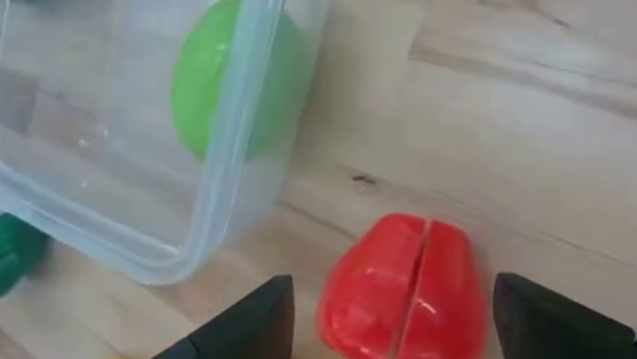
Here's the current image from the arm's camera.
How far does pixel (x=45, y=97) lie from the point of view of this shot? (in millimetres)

314

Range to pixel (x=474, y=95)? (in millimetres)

184

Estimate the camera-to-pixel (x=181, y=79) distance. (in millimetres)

196

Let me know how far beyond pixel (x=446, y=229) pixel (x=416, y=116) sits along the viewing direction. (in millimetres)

35

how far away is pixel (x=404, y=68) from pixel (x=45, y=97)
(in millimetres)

236

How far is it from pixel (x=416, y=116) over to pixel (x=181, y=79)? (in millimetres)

94

